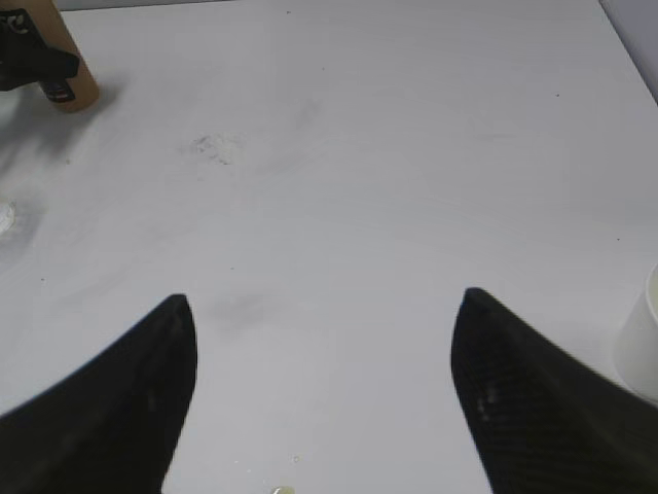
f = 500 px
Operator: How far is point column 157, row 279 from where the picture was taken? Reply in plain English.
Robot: The scene depth at point column 157, row 279 is 0.390 metres.
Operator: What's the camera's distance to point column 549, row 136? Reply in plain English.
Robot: The estimated depth of point column 549, row 136 from the camera is 0.456 metres.
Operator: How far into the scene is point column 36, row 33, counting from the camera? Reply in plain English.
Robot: Along the camera's viewing axis, point column 36, row 33 is 0.462 metres out.
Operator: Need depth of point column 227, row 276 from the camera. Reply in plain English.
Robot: The camera sees point column 227, row 276 at a depth of 0.388 metres.
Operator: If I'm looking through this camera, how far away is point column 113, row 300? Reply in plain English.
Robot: The image puts point column 113, row 300 at a depth of 0.382 metres.
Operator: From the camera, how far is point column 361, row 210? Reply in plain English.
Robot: Judging by eye, point column 361, row 210 is 0.419 metres from the camera.
